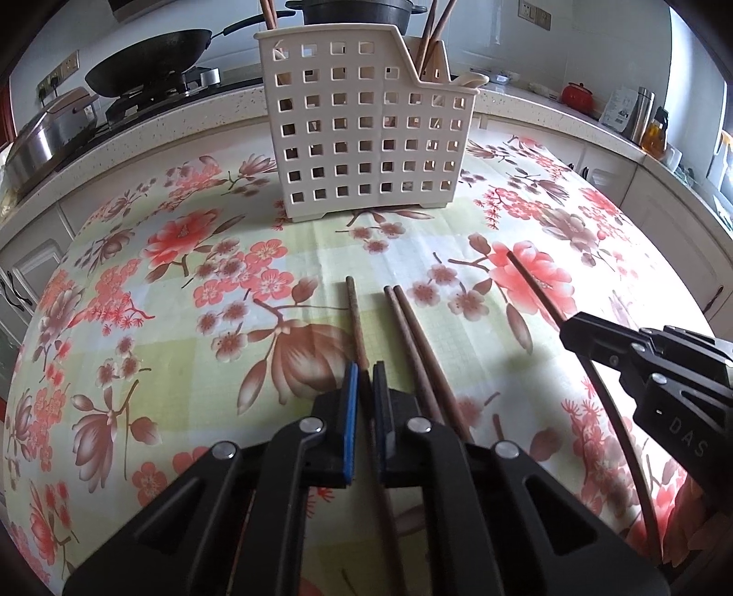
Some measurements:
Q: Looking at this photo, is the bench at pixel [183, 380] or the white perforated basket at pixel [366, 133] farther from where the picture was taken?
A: Looks like the white perforated basket.
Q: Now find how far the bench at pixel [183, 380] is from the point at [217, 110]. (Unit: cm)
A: It comes to 31.0cm.
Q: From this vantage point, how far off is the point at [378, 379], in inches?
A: It's about 4.2in away.
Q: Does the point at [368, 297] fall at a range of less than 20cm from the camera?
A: yep
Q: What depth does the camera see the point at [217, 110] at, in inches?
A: About 9.8in from the camera.
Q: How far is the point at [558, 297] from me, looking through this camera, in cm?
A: 16.8cm or so.
